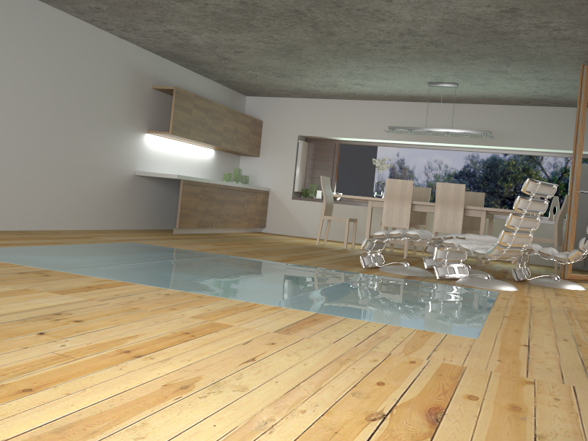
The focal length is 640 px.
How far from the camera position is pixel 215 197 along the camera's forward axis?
9.57 m

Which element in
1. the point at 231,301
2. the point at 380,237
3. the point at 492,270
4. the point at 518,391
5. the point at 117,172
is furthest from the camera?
the point at 117,172

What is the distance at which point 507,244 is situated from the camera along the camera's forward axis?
553 cm

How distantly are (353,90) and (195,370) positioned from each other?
28.0 ft

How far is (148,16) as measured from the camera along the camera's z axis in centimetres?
688

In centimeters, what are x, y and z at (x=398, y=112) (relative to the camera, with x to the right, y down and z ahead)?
(175, -182, 1073)

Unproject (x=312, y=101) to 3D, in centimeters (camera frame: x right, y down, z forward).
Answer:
(32, -210, 1125)

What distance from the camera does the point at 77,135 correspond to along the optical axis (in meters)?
7.46

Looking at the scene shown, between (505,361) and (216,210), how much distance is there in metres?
7.26

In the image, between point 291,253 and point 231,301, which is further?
point 291,253

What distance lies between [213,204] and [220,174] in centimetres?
162

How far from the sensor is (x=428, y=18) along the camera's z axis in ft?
19.9

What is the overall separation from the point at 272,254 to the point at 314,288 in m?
2.45

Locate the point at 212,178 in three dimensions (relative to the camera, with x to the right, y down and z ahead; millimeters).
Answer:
(-1370, -704, 10797)

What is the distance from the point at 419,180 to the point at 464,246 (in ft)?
17.8

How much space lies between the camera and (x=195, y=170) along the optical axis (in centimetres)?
1021

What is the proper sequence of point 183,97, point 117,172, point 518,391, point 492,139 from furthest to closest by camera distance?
1. point 492,139
2. point 183,97
3. point 117,172
4. point 518,391

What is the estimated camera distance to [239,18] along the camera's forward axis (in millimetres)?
6638

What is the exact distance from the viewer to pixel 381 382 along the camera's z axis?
219 cm

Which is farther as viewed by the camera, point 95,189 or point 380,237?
point 95,189

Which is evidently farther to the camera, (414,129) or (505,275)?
(414,129)

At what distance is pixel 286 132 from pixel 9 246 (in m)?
6.84

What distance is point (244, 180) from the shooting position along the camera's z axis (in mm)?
10719
